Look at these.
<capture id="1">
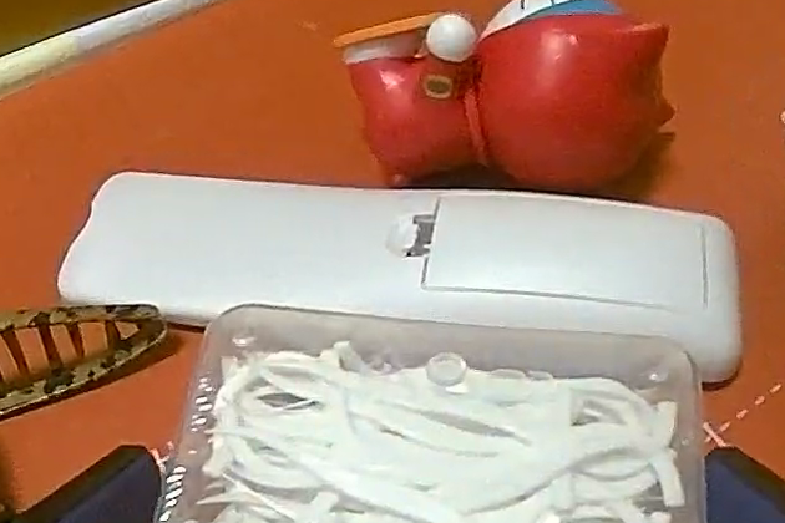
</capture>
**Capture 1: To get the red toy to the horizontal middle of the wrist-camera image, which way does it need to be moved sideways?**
left

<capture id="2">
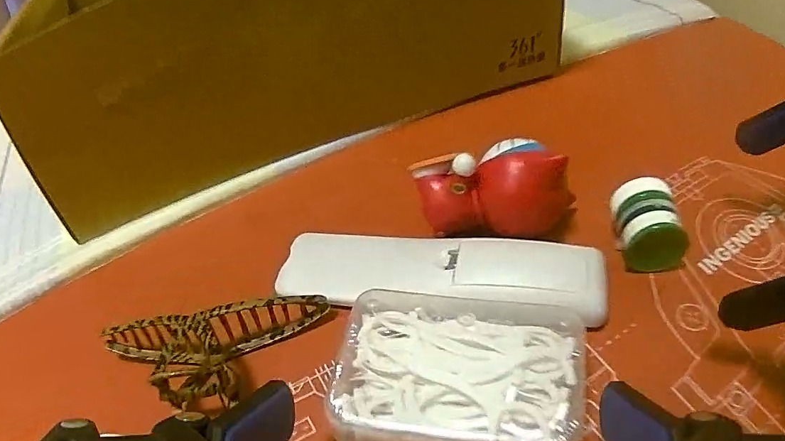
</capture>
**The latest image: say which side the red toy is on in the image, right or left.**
right

